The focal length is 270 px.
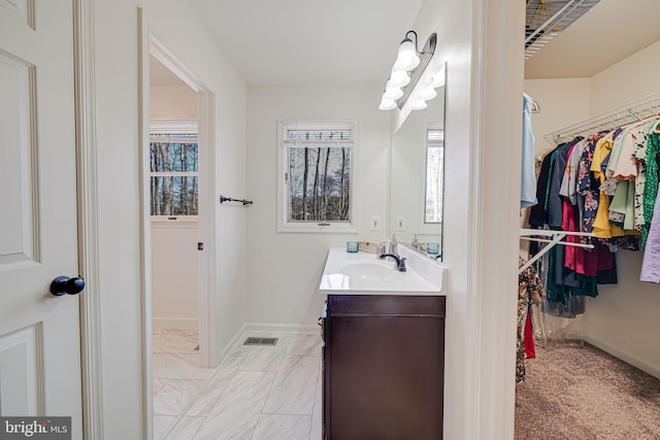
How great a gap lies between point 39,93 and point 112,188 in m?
0.37

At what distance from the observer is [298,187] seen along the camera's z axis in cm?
274

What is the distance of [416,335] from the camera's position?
124 centimetres

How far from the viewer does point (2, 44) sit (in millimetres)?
692

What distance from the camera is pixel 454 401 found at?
43.9 inches

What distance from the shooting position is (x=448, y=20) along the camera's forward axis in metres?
1.22

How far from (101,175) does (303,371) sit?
181cm

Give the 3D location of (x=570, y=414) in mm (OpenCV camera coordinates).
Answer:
(1386, 1122, 1547)

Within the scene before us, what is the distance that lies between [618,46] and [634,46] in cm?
11

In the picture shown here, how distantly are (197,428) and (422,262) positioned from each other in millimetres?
1572

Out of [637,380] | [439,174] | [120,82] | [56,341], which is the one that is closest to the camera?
[56,341]

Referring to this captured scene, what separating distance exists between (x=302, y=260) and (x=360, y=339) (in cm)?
150

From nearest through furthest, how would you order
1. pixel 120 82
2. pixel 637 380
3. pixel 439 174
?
1. pixel 120 82
2. pixel 439 174
3. pixel 637 380

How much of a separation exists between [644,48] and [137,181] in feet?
11.0

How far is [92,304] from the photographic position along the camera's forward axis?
95cm

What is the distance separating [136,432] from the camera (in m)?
1.18

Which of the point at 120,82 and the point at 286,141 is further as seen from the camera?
the point at 286,141

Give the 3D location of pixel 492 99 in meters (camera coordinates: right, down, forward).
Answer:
(0.55, -0.41, 0.92)

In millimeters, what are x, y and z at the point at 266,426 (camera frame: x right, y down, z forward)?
(-360, 1170, 1524)

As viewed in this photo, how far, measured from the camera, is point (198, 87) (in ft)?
6.12

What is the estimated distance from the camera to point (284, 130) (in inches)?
105

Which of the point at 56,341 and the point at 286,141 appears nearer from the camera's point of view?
the point at 56,341

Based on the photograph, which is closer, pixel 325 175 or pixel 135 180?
pixel 135 180
